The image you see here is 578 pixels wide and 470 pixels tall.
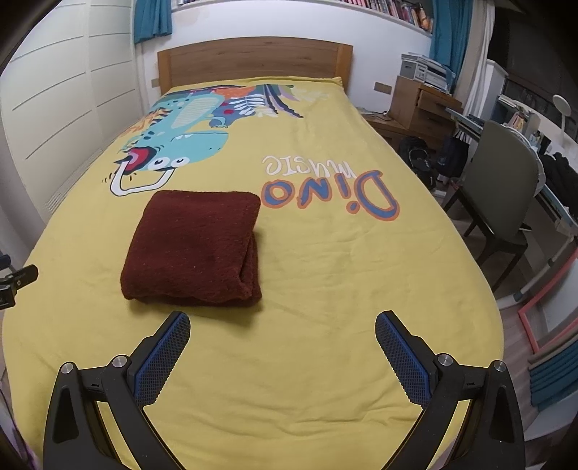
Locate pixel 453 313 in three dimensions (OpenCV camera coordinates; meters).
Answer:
(0.333, 0.130, 0.335)

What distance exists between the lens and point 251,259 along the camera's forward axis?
35.2cm

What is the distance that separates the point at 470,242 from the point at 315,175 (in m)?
1.47

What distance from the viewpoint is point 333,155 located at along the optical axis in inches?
27.76

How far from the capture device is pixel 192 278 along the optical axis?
30.6 centimetres

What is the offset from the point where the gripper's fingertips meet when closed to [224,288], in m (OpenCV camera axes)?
(-0.085, 0.019, 0.165)

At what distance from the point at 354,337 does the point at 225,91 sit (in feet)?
5.06

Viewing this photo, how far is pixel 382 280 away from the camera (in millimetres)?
384

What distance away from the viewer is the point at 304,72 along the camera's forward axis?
4.391 ft

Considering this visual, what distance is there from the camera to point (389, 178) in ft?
2.11

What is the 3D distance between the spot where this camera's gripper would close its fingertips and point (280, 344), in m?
0.21

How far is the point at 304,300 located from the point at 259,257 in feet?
0.39

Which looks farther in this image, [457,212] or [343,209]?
[457,212]

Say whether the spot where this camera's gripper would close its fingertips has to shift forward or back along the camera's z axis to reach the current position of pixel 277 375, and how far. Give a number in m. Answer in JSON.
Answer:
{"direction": "forward", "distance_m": 0.151}

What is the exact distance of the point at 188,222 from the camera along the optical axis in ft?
1.16

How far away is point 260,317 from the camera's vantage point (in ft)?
1.10

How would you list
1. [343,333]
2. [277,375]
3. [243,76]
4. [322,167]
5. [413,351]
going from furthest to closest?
[243,76], [322,167], [343,333], [277,375], [413,351]

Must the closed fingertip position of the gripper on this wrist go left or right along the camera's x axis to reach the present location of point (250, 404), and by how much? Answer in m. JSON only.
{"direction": "left", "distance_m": 0.050}

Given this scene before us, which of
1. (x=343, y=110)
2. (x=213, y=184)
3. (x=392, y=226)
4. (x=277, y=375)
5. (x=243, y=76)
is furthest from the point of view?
(x=243, y=76)

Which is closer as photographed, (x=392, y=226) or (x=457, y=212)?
(x=392, y=226)

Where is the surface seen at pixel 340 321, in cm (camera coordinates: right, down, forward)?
(8.8, 11.7, 33.6)

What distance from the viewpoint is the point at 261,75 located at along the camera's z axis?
1.34 meters

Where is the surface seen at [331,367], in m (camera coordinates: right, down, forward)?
(0.067, 0.175, 0.288)

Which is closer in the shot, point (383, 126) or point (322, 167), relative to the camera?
point (322, 167)

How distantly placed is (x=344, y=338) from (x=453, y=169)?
1773 millimetres

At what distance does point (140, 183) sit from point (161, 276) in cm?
43.3

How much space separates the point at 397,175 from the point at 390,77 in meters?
1.53
